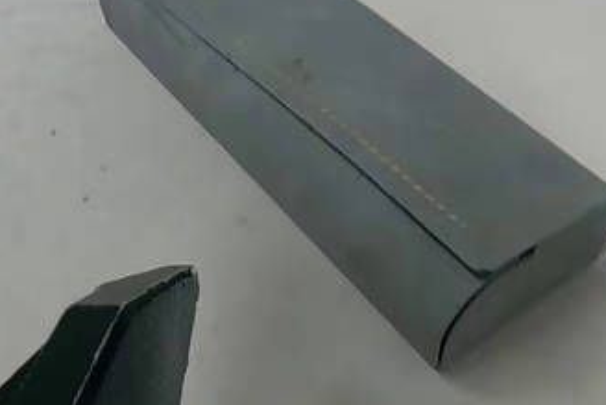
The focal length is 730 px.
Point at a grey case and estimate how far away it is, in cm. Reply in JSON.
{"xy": [444, 208], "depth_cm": 13.6}
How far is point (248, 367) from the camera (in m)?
0.144
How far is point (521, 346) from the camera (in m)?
0.152
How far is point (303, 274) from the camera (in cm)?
16.2
